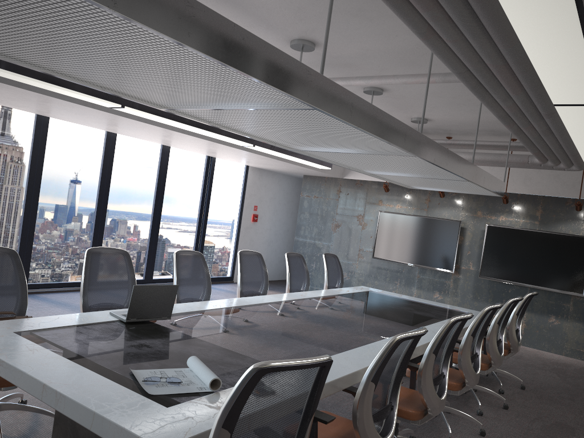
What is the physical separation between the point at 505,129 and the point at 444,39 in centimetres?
516

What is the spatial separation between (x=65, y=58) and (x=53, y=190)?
17.8ft

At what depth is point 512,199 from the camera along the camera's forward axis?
28.6 feet

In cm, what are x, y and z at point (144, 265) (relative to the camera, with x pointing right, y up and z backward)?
(-265, -83, -905)

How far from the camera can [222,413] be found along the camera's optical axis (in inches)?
71.5

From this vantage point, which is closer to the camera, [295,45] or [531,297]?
[295,45]

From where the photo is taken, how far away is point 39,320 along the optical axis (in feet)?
10.9

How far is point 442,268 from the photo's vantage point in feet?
30.1

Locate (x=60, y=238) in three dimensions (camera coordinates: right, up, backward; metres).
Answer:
(-3.51, -0.30, -7.68)

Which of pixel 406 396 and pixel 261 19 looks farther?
pixel 261 19

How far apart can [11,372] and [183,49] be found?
1772 mm

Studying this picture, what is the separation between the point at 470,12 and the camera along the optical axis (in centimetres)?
259

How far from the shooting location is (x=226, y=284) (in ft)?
34.9

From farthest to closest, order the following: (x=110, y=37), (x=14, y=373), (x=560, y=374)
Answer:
(x=560, y=374)
(x=14, y=373)
(x=110, y=37)

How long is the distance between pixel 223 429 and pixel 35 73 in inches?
138

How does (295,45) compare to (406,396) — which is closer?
(406,396)

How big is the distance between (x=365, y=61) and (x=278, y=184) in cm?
675

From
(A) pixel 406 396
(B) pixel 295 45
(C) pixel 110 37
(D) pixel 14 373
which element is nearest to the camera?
(C) pixel 110 37

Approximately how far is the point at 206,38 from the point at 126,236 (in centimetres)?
708

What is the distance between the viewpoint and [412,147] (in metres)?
4.08

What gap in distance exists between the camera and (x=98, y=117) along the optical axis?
21.1 ft

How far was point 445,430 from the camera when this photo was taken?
4.38 metres

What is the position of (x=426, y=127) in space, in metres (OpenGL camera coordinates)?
(2.19, 1.48, -8.20)
